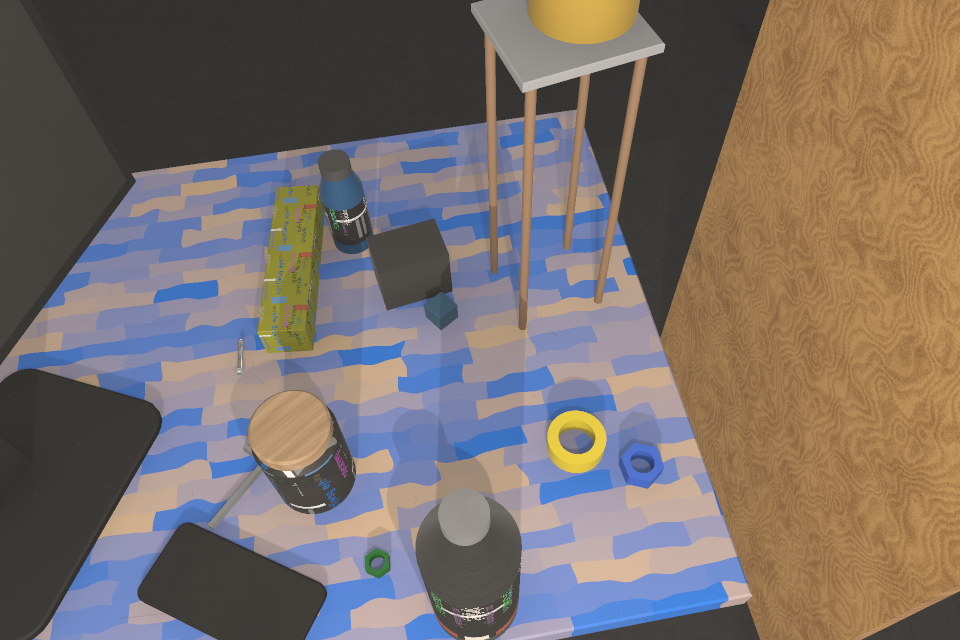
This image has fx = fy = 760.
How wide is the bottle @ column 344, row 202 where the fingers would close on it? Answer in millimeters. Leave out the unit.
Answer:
42
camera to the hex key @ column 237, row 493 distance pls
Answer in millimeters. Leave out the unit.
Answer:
658
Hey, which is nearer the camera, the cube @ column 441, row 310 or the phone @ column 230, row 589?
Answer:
phone
